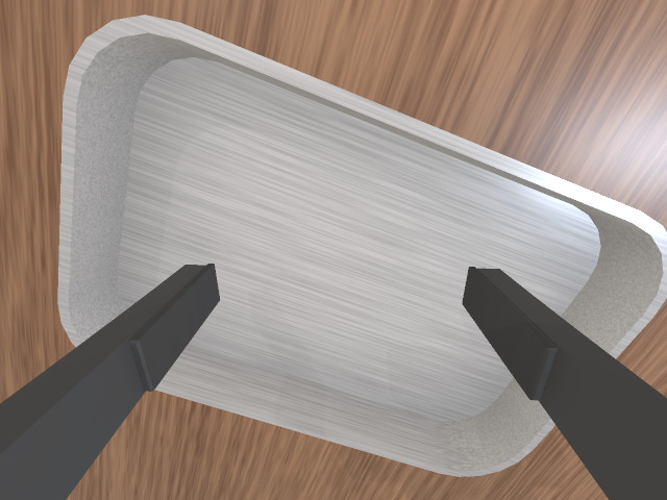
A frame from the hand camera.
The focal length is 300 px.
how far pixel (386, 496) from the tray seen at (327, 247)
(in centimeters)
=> 16.4 cm
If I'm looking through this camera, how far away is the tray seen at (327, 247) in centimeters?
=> 11.9 cm
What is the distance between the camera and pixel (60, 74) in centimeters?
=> 10.3 cm
